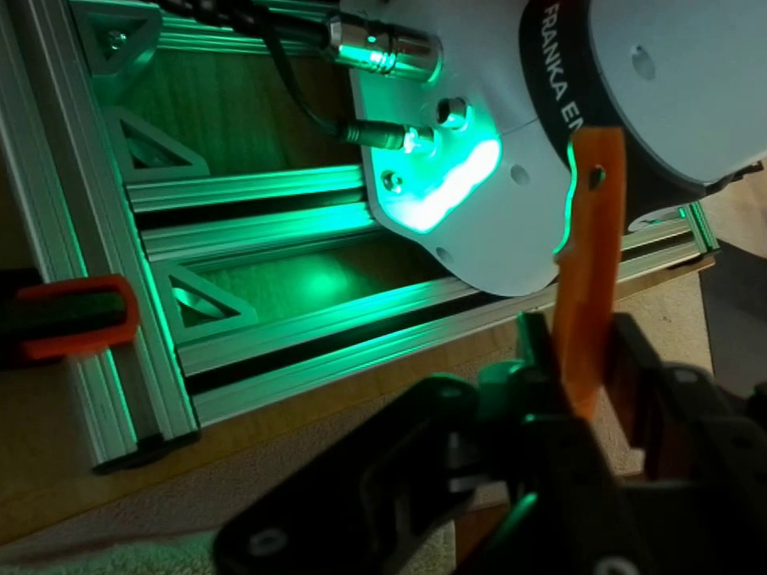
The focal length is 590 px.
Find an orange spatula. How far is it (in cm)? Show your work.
Location: (592, 239)
Edge pixels: (559, 268), (617, 275)
Size in pixels = sqrt((617 - 559)**2 + (275 - 268)**2) = 58 px
True size ~ 1.5 cm
Distance from the camera = focal length * true size / size in pixels = 590 * 1.5 / 58 = 15.3 cm
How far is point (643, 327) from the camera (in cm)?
170.1
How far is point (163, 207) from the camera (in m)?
0.266
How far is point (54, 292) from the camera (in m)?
0.221
